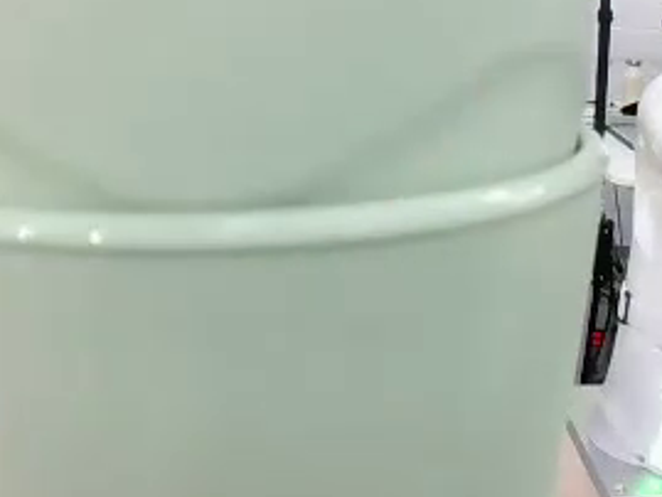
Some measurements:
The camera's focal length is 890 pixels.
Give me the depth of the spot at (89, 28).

approx. 0.060 m

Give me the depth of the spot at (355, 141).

approx. 0.065 m

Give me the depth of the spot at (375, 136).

approx. 0.066 m

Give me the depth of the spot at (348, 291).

approx. 0.067 m

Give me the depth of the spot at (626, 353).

approx. 0.891 m

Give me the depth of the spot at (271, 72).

approx. 0.062 m

